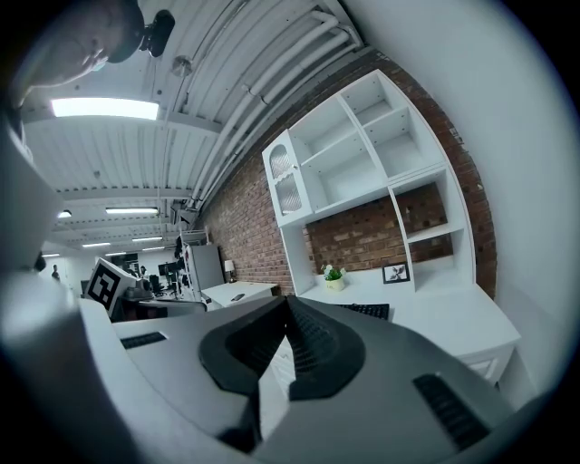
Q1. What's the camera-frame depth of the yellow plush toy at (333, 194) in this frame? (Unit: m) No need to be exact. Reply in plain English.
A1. No yellow plush toy in view, so I can't say.

